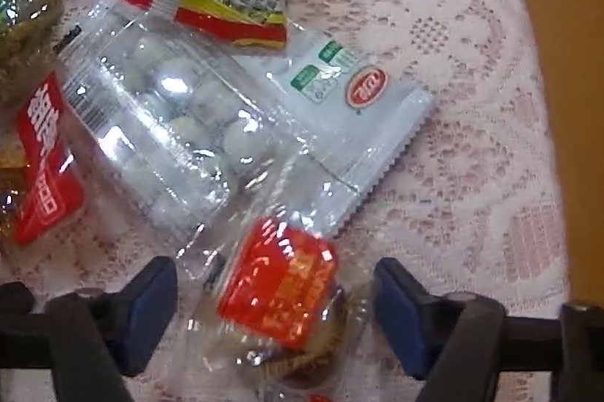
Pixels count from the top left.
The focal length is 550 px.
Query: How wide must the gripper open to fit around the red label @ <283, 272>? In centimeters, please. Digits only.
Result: 2.2
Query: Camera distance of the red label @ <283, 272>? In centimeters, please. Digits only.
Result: 12.1
